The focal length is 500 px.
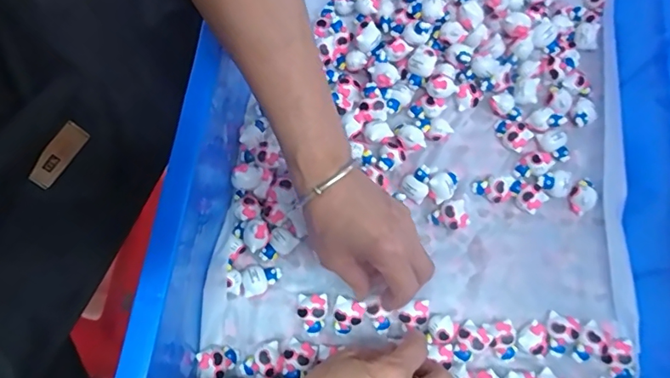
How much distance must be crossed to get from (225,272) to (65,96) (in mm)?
197

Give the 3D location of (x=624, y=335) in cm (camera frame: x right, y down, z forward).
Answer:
(24.3, 12.3, 41.6)

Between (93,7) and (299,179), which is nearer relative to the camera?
(299,179)

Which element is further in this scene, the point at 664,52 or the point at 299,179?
the point at 664,52

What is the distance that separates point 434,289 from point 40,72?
37.2 cm

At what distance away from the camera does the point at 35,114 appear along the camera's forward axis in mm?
398

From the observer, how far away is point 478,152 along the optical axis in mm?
477

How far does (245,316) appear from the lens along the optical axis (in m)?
0.423

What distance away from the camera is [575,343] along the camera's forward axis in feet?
1.337

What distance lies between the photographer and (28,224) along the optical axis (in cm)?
38.2

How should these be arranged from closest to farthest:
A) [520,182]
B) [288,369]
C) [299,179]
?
[299,179] → [288,369] → [520,182]

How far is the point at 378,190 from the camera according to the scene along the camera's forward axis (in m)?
0.368

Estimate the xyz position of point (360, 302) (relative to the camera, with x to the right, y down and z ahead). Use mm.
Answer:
(22, 95, 416)

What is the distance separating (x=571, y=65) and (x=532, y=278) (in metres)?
0.211

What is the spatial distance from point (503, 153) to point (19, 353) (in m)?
0.425

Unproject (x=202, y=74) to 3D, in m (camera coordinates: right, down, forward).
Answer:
(-0.095, -0.082, 0.357)

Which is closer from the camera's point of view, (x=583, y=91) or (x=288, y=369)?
(x=288, y=369)

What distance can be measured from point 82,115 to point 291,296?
23.7cm

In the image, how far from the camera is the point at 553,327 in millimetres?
409

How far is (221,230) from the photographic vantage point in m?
0.427

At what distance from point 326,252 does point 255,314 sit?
0.107m

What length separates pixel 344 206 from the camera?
0.346m

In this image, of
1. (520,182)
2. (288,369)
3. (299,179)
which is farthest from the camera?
(520,182)
